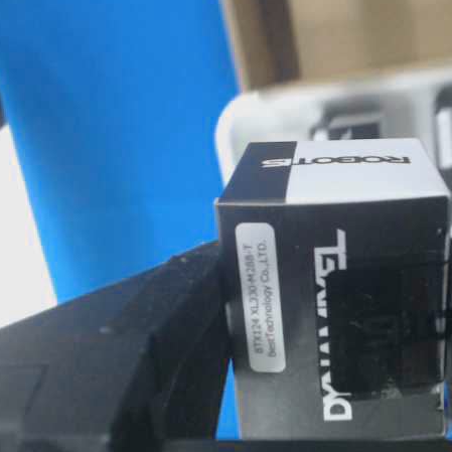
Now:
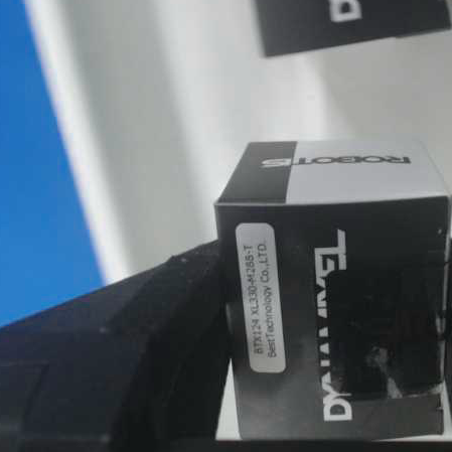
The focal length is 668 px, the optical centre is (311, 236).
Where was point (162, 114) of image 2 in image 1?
hidden
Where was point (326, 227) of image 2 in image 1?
moved
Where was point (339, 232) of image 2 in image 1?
moved
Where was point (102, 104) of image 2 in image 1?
hidden
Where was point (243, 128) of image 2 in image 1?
hidden
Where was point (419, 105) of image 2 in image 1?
hidden
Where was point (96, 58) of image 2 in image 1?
hidden
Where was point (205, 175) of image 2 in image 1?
hidden
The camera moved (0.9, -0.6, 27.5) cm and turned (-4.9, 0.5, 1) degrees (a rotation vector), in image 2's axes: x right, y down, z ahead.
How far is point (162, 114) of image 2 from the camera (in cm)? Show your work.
In image 1: hidden, so can't triangulate
Estimated depth ≈ 21.7 cm
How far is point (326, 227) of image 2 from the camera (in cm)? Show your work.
In image 1: it moved, so can't triangulate
Estimated depth ≈ 12.3 cm
